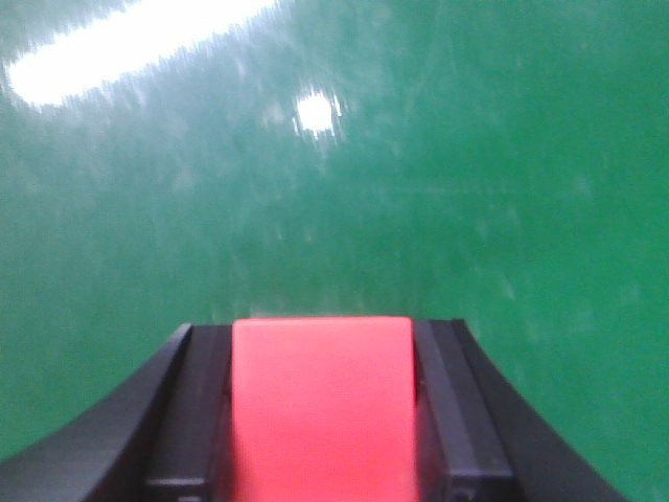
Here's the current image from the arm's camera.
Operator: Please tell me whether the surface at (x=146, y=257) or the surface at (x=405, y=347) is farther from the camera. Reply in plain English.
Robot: In terms of distance to the camera, between the surface at (x=146, y=257) and the surface at (x=405, y=347) the larger belongs to the surface at (x=146, y=257).
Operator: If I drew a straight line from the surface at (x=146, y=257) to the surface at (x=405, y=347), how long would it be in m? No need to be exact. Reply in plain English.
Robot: The distance of the surface at (x=146, y=257) from the surface at (x=405, y=347) is about 0.14 m.
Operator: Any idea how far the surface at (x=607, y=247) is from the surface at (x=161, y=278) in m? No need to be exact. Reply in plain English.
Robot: The vector from the surface at (x=607, y=247) to the surface at (x=161, y=278) has a length of 0.17 m.
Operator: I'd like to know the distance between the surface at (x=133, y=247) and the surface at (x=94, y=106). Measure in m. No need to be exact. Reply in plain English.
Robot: The surface at (x=133, y=247) and the surface at (x=94, y=106) are 0.06 m apart.
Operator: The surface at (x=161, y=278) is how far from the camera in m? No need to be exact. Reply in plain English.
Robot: Along the camera's viewing axis, the surface at (x=161, y=278) is 0.20 m out.
